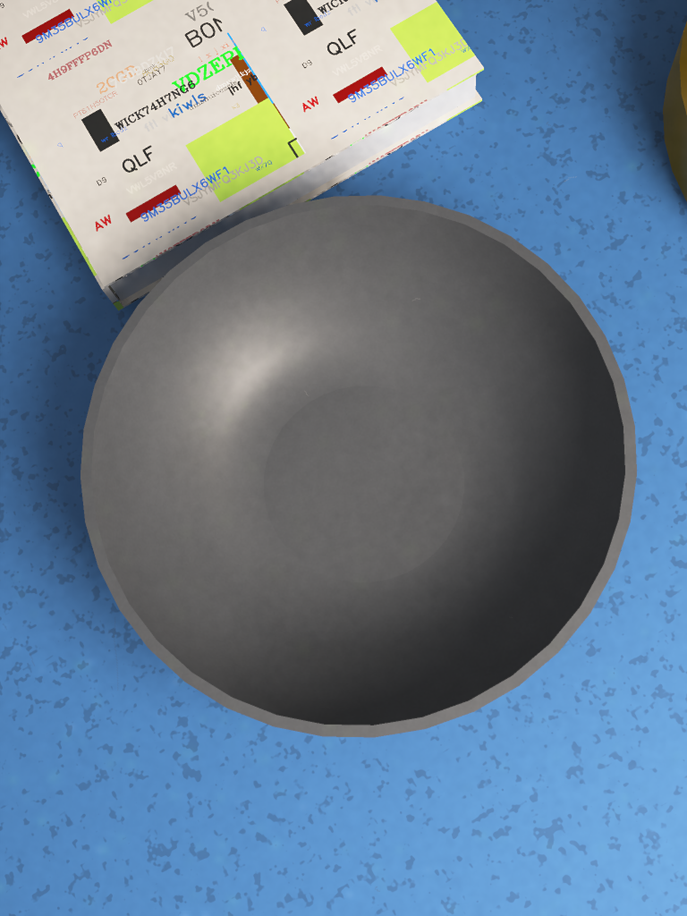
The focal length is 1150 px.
From the look of it, the point at 430,656 is 32cm from the camera.
The straight-line distance between the point at 606,216 and the bowl at 359,466 is 11cm.
Looking through the camera, the point at 646,370 is about 35cm away.
Along the camera's viewing axis, the point at 121,891 is 33cm out.
The scene depth at the bowl at 359,466 is 35cm.
